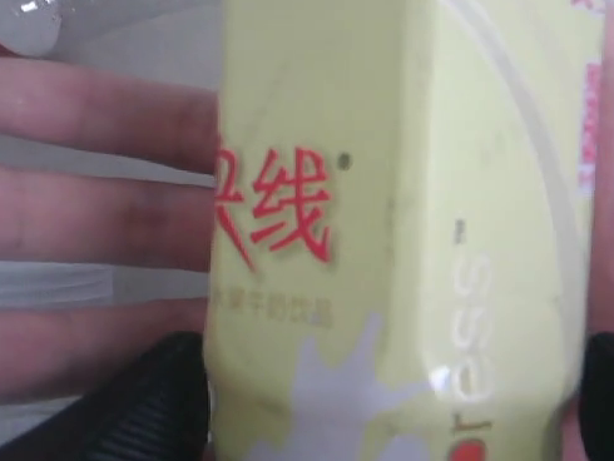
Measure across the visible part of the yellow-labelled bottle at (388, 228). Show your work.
Actual span ≈ 5.6 cm
Edges: (216, 221), (589, 237)
Apparent span = sqrt((589 - 216)^2 + (237 - 221)^2) = 373 px
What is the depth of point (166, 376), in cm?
9.9
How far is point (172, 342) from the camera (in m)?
0.109
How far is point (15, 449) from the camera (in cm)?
7.7
